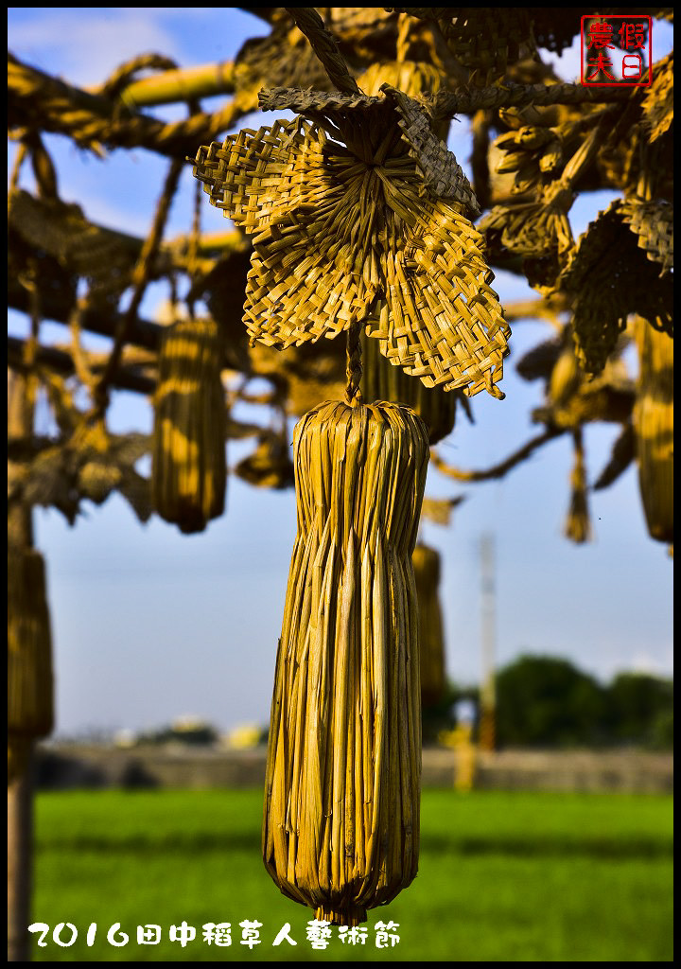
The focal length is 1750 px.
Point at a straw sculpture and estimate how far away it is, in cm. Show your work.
Position in the image: (348, 669)
Edge pixels: (336, 921), (356, 397)
Size in pixels = sqrt((356 - 336)^2 + (921 - 397)^2) = 524 px
Actual size ≈ 44.4 cm
Depth = focal length * actual size / size in pixels = 1750 * 44.4 / 524 = 148.3 cm
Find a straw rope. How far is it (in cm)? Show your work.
Position in the image: (323, 46)
Edge pixels: (297, 7), (352, 92)
Size in pixels = sqrt((352 - 297)^2 + (92 - 7)^2) = 101 px
Actual size ≈ 9.1 cm
Depth = focal length * actual size / size in pixels = 1750 * 9.1 / 101 = 157.7 cm
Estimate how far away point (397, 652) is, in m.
1.48
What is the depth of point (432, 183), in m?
1.50
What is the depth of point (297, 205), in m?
1.57
